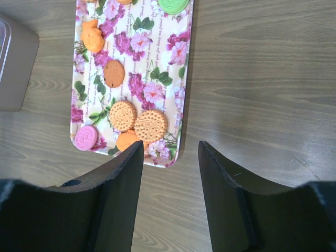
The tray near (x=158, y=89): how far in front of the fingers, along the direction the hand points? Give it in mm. About 151 mm
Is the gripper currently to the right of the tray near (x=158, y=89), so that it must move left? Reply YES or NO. YES
